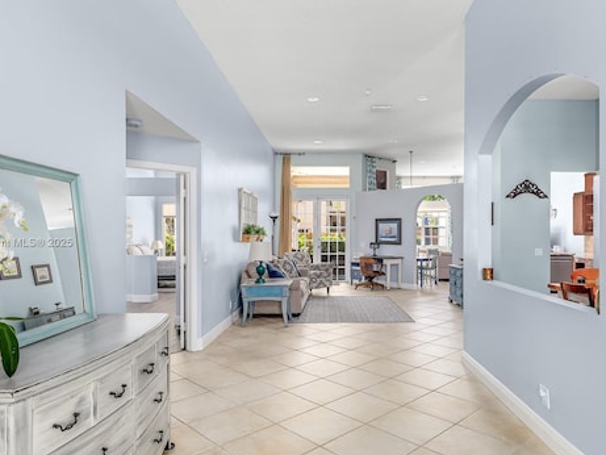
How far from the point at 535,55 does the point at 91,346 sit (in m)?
3.05

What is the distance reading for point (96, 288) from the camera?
8.49ft

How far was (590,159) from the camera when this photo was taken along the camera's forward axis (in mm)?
5618

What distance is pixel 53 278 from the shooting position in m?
2.11

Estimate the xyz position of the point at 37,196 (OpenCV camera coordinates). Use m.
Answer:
(-1.26, -0.14, 2.08)

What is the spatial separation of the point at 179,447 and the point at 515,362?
7.84 feet

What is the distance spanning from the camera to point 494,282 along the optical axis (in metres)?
3.48

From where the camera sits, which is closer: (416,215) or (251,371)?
(251,371)

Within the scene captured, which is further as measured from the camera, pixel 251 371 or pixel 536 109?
pixel 536 109

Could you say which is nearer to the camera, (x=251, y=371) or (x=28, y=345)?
(x=28, y=345)

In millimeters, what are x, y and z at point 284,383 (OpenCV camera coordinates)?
(-161, 1404, 3740)

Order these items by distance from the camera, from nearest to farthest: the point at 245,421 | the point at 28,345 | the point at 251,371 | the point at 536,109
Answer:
the point at 28,345, the point at 245,421, the point at 251,371, the point at 536,109

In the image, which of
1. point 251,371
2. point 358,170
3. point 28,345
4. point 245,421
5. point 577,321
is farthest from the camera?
point 358,170

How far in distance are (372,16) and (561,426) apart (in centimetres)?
370

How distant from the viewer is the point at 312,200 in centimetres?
1131

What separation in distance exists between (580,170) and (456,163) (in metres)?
6.56

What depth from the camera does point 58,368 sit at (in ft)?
4.99

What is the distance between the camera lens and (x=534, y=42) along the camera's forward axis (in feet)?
8.94

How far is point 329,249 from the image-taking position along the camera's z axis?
445 inches

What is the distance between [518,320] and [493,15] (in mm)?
2395

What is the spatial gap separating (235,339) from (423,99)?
14.8 feet

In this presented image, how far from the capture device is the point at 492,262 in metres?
3.92

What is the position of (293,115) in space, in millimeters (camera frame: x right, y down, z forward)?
(-148, -1964, 7470)
